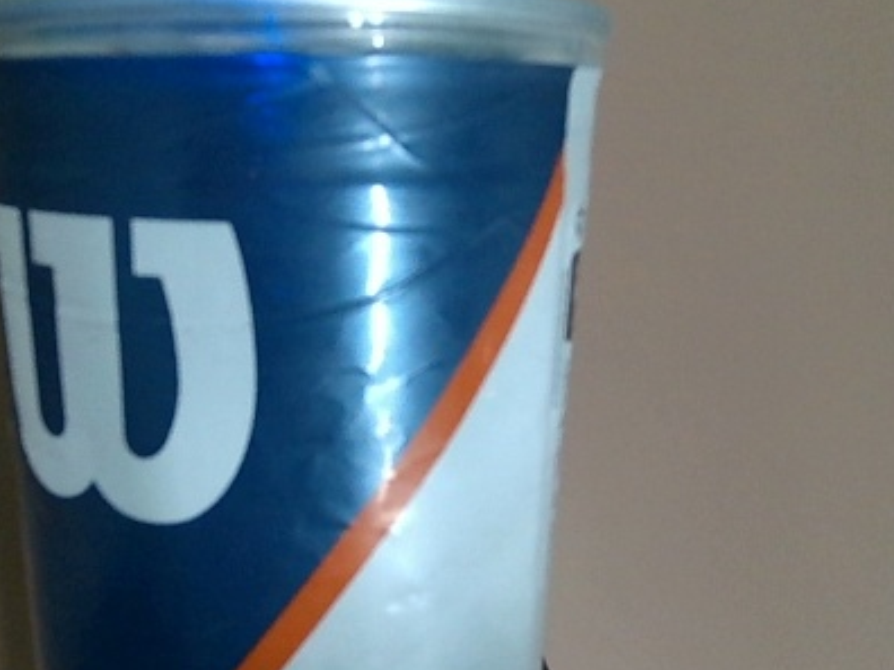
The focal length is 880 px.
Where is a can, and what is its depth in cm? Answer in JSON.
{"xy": [290, 391], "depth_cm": 8.9}
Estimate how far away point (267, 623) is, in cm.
9.5
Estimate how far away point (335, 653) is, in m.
0.096
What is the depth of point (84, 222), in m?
0.089
